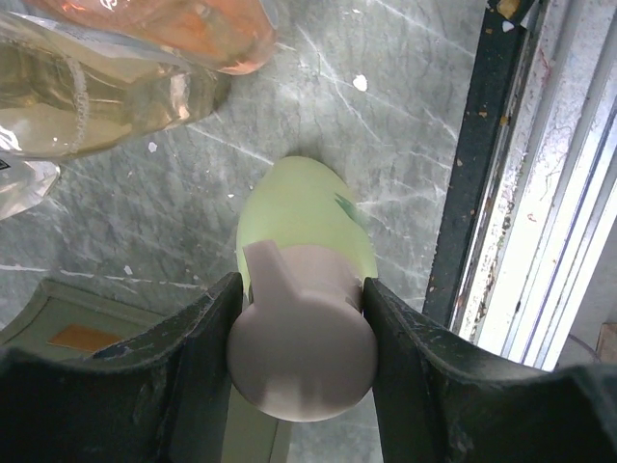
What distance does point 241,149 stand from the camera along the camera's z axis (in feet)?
0.915

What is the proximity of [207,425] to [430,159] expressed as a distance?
0.760 feet

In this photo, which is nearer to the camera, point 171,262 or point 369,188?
point 369,188

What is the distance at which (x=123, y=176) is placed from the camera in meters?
0.294

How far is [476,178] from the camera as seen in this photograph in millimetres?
291

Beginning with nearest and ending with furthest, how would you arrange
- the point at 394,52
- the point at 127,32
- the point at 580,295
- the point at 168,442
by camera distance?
1. the point at 168,442
2. the point at 127,32
3. the point at 394,52
4. the point at 580,295

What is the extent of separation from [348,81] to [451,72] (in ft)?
0.224

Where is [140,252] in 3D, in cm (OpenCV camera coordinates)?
(-14.1, 1.5, 31.8)

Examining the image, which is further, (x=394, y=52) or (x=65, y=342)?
(x=65, y=342)

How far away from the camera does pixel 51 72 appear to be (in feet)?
0.424

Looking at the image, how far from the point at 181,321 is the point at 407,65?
8.87 inches

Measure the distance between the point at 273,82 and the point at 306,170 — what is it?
0.071m

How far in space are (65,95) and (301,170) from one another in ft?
0.438

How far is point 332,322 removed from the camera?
0.112 meters

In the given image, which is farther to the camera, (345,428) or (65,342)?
(345,428)

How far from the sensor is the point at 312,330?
11.2 centimetres

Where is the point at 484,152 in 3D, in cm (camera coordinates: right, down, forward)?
(13.3, -6.1, 28.3)

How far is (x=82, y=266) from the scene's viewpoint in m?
0.328

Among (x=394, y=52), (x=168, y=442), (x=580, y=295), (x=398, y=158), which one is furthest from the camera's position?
(x=580, y=295)

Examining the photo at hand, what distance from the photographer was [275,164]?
0.892 ft

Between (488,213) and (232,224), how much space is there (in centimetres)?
19.9

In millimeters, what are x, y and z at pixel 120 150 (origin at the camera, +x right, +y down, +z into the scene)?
(-142, -63, 287)

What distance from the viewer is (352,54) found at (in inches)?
9.81
